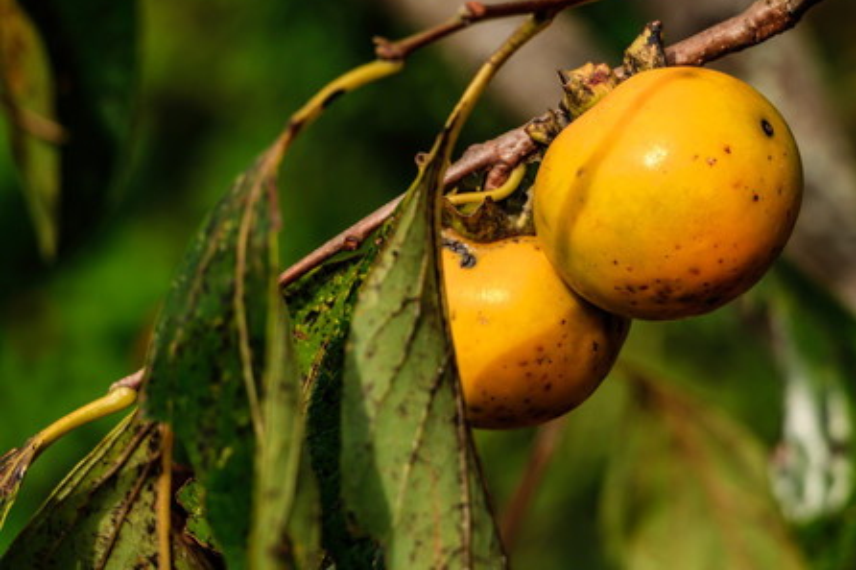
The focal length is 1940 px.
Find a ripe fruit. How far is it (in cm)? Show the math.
Pixel: (668, 194)
Edge pixels: (551, 261), (787, 127)
Apparent size = sqrt((787 - 551)^2 + (261 - 127)^2) = 271 px
True size: about 4.1 cm
Depth = focal length * true size / apparent size = 1940 * 4.1 / 271 = 29.4 cm
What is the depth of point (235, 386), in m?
0.278
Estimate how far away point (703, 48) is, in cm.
31.9
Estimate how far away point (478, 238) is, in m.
0.318
